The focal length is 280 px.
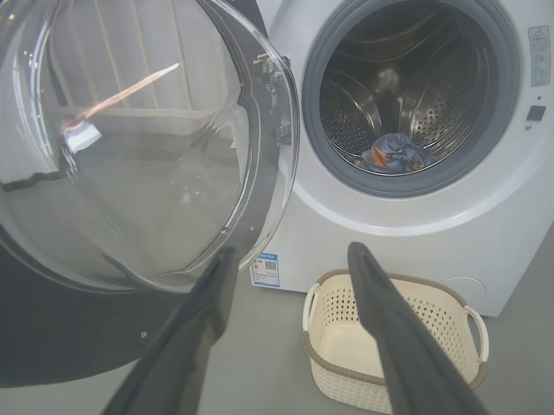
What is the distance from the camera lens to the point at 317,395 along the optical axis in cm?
49.8

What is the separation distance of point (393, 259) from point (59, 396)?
70.7 centimetres

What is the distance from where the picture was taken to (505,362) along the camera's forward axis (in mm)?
514

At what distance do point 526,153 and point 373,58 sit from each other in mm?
446

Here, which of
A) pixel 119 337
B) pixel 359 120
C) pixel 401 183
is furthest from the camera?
pixel 359 120

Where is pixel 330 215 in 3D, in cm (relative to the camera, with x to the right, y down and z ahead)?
(11.0, 2.0, 56.9)

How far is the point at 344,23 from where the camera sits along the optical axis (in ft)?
1.383

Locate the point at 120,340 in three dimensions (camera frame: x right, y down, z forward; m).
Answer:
(-0.150, 0.130, 0.275)

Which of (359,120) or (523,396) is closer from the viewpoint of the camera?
(523,396)

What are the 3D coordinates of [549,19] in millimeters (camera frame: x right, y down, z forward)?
(369, -260, 347)

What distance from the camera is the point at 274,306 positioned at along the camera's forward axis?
68.6 centimetres

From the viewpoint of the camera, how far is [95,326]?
25.6 cm

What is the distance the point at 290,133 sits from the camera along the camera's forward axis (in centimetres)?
36.1

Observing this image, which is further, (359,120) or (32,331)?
(359,120)

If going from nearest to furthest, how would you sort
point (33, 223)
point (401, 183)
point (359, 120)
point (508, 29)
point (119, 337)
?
point (33, 223) < point (119, 337) < point (508, 29) < point (401, 183) < point (359, 120)

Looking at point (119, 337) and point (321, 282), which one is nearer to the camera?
point (119, 337)

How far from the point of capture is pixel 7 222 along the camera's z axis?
0.200 metres

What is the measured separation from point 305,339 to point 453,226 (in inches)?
13.57

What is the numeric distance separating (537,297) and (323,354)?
0.590m

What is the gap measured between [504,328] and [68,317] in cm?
79.7

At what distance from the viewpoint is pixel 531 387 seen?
0.466 metres

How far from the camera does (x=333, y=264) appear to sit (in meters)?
0.620

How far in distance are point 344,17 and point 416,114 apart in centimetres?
45.4
